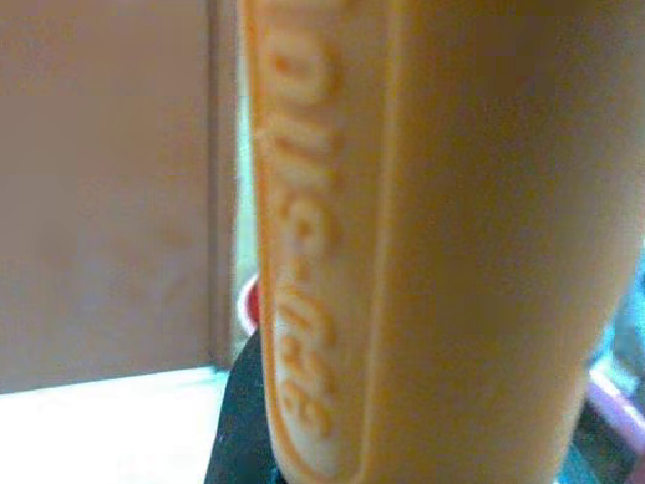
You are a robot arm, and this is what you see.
depth offset the spot at <212, 189> relative to the spot at <314, 164> = 75 cm
the spot at <588, 41> depth value = 4 cm
depth to the spot at <213, 8> = 64 cm
depth to the spot at <524, 101> = 4 cm
depth to the spot at <72, 335> = 87 cm
camera-to-spot at <296, 418> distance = 6 cm
